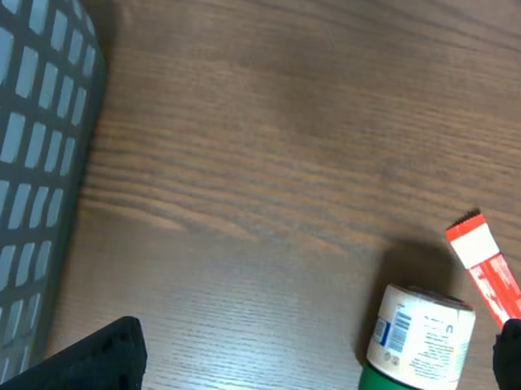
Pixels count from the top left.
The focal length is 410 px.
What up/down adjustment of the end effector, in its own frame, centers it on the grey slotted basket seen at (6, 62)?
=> Up 4.3cm.
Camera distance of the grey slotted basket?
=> About 20.2cm.
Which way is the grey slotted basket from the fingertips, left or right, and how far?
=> Left 15.3cm.
